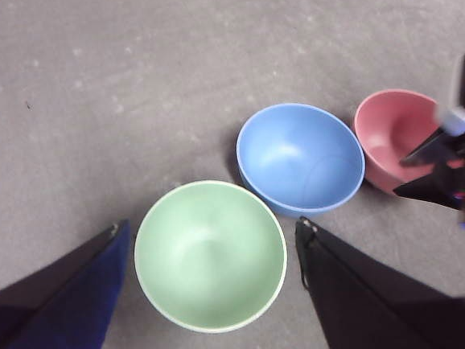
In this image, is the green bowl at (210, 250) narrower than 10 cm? No.
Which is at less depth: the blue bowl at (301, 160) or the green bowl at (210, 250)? green bowl
